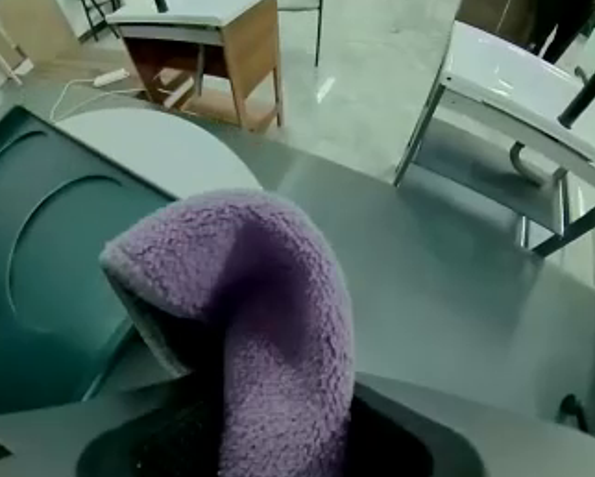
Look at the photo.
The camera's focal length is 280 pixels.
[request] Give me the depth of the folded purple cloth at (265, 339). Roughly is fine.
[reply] 0.08 m
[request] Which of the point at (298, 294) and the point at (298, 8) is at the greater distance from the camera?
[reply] The point at (298, 8)
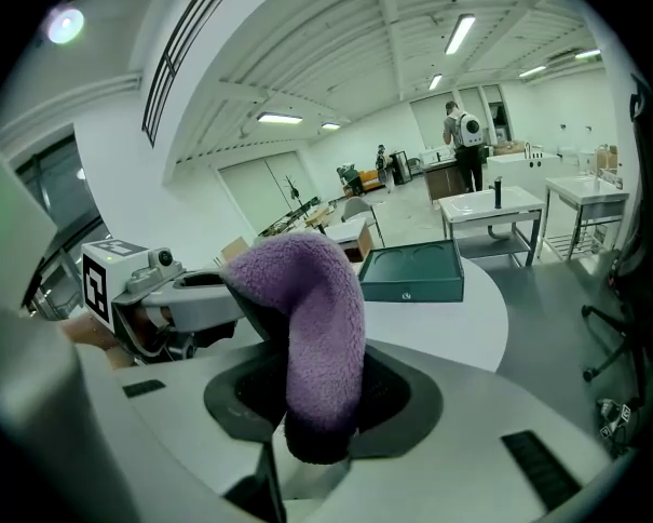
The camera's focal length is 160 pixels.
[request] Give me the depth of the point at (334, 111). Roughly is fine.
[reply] 3.58 m
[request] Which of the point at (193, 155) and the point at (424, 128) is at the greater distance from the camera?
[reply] The point at (424, 128)
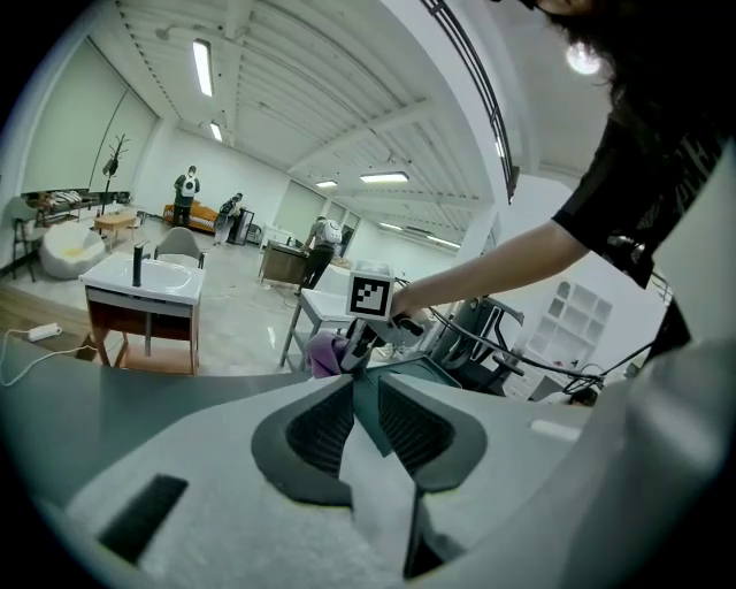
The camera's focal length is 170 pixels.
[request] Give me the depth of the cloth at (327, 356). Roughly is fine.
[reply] 0.29 m
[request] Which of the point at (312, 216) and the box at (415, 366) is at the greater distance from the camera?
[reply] The point at (312, 216)
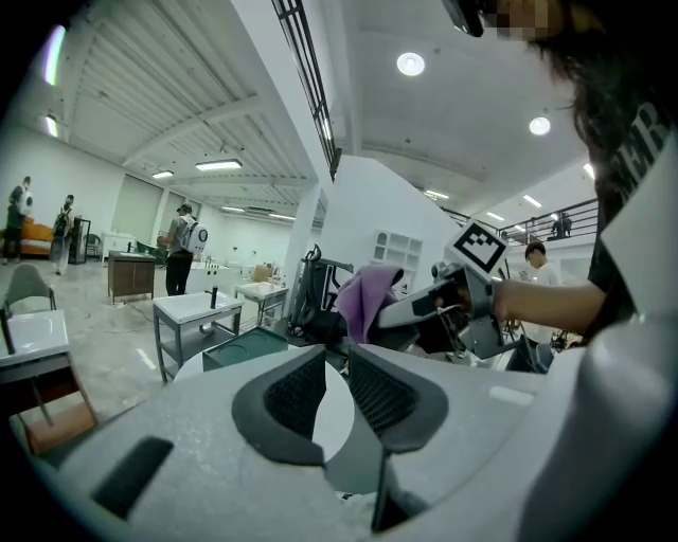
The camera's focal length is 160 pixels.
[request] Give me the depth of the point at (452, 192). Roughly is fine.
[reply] 5.62 m
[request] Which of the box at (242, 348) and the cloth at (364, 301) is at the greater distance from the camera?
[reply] The box
